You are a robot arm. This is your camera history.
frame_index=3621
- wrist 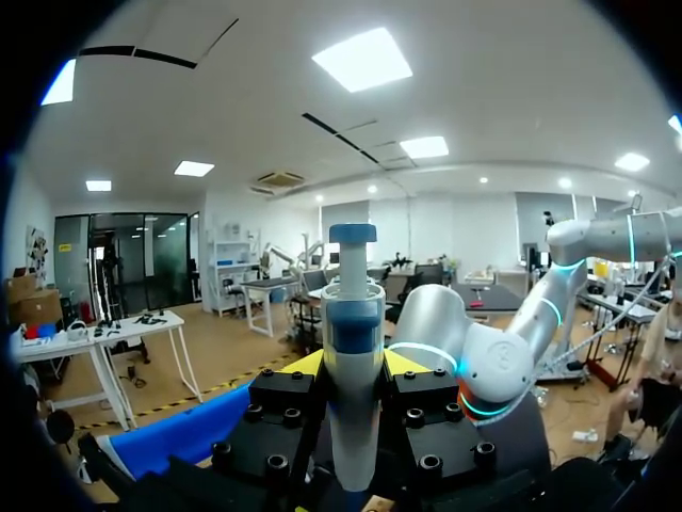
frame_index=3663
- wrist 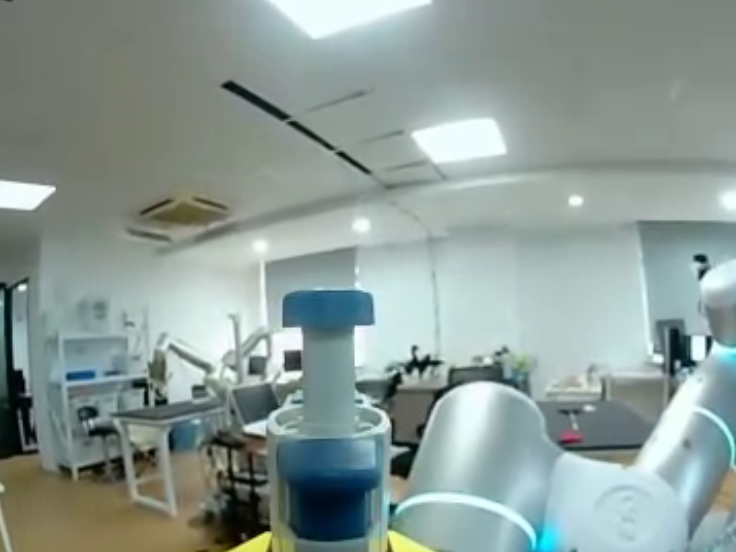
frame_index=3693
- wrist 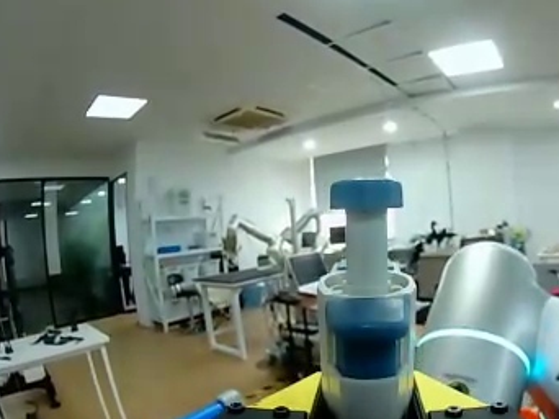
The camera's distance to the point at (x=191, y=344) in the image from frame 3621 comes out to 2.5 meters.
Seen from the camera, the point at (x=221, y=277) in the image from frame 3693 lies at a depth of 3.5 meters.
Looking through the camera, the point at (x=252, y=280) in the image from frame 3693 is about 3.2 meters away.
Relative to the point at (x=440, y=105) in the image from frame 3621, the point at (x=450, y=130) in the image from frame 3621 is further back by 0.5 meters.
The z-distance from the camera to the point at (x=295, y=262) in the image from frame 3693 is 2.4 meters.
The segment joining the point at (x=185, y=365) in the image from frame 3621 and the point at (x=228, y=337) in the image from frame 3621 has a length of 1.0 meters.
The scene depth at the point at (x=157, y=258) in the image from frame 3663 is 5.1 meters.
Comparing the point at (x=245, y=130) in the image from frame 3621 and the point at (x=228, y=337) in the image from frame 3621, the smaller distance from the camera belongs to the point at (x=245, y=130) in the image from frame 3621.
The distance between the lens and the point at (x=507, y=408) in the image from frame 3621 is 0.2 meters.
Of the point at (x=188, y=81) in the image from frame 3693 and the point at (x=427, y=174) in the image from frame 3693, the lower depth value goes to the point at (x=188, y=81) in the image from frame 3693.
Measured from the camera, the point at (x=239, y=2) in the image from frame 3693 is 2.0 meters away.
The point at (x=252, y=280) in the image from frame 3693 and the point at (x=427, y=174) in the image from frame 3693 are 3.4 meters apart.
